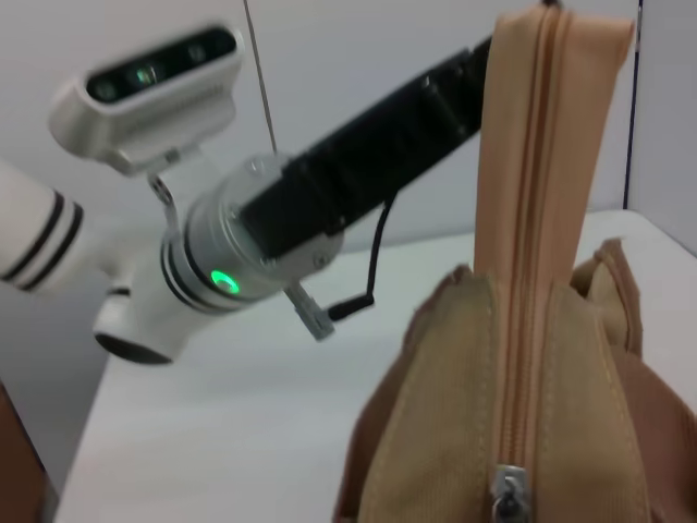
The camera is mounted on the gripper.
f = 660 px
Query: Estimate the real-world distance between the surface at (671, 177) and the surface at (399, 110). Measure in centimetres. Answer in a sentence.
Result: Taking depth into account, the surface at (671, 177) and the surface at (399, 110) are 63.2cm apart.
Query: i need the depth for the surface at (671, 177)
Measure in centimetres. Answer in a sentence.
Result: The camera is separated from the surface at (671, 177) by 69.3cm.
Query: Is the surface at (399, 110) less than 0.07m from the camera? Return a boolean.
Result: false
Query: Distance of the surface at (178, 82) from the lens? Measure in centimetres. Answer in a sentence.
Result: The surface at (178, 82) lies at roughly 24.8cm from the camera.
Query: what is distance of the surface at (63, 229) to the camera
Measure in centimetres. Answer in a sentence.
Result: Looking through the camera, the surface at (63, 229) is about 32.0cm away.
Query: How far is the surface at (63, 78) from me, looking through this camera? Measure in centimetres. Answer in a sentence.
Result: The distance between the lens and the surface at (63, 78) is 66.1cm.
